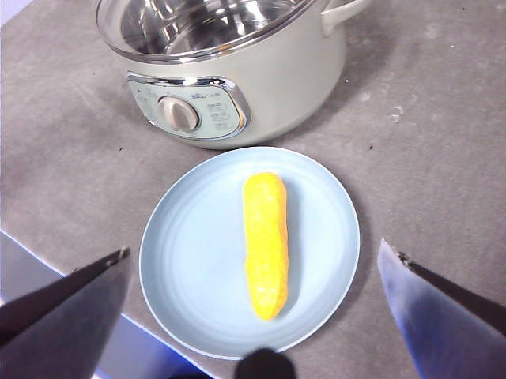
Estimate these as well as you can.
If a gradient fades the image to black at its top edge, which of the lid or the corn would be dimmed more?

the lid

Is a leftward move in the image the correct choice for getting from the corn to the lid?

yes

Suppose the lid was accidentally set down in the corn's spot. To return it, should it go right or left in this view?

left

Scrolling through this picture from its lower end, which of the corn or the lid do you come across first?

the corn

